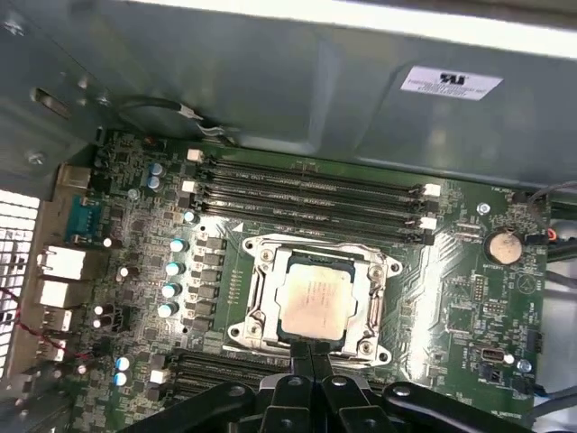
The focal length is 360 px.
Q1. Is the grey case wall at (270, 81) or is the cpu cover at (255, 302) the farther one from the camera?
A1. The more distant is the cpu cover.

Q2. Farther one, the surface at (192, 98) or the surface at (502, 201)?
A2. The surface at (502, 201) is deeper.

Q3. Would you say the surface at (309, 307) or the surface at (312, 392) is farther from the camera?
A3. It's the surface at (309, 307).

